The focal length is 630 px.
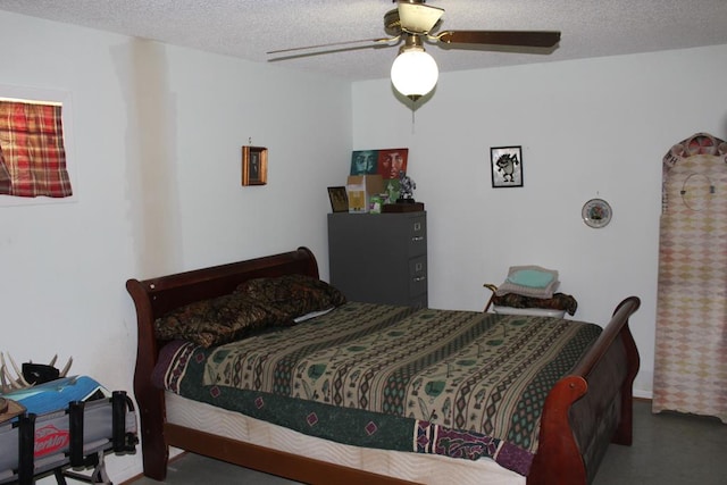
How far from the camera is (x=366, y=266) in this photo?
489cm

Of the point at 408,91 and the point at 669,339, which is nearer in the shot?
the point at 408,91

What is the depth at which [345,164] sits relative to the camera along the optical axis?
17.6 ft

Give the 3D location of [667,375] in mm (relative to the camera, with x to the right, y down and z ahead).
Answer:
(2017, 882, 4207)

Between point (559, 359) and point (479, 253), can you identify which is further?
point (479, 253)

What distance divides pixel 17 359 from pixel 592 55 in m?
3.92

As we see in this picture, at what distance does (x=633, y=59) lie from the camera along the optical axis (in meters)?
4.36

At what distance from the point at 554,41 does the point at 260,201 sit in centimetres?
238

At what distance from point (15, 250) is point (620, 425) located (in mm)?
3396

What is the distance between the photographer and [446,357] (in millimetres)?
3115

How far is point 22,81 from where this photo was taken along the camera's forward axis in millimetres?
2932

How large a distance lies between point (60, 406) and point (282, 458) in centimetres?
103

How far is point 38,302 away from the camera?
3.02 meters

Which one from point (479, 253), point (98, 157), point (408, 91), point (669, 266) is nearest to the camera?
point (408, 91)

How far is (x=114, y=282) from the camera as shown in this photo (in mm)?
3387

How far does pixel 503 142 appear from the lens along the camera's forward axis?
4844 millimetres

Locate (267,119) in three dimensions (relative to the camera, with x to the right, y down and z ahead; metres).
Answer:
(-0.67, -0.86, 4.42)

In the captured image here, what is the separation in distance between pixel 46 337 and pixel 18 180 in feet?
2.50

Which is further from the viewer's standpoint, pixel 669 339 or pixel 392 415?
pixel 669 339

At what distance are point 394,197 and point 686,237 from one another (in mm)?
2123

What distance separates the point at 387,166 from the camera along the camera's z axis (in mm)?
5277

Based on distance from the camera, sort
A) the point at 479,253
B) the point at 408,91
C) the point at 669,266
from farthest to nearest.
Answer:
the point at 479,253 → the point at 669,266 → the point at 408,91

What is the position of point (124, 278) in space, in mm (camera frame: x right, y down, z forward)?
(-1298, 197, 3441)
